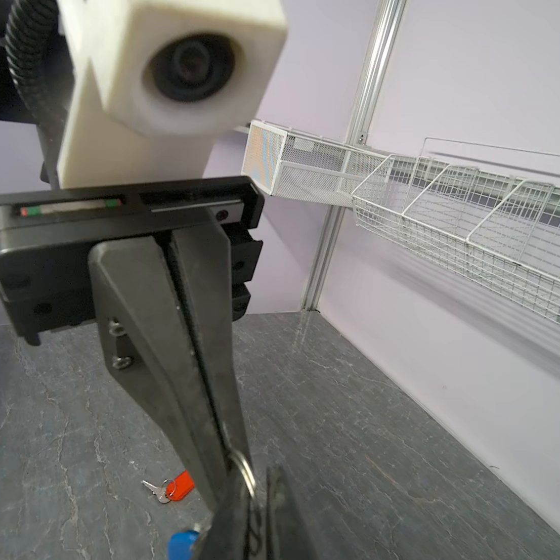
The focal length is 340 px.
Which way is the orange-tagged key from the fingertips, left or right, and how far? Tell me briefly. Something like 86 millimetres left.
I'd like to know the vertical offset, gripper frame, from my fingers' line to the orange-tagged key. Tell me briefly. Just 277 millimetres down.
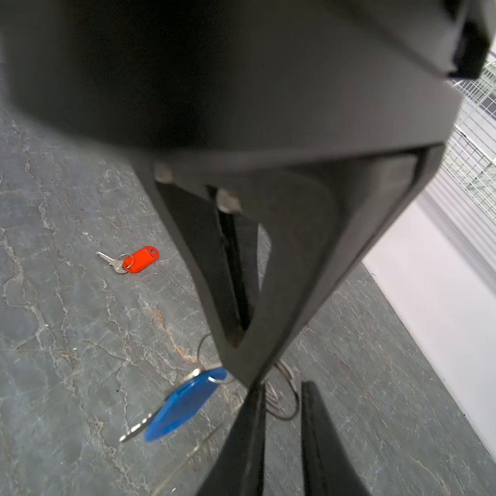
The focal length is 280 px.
Which way is the orange-tagged key from the fingertips, left or right, and how far? Tell me briefly. Something like 176 millimetres left.
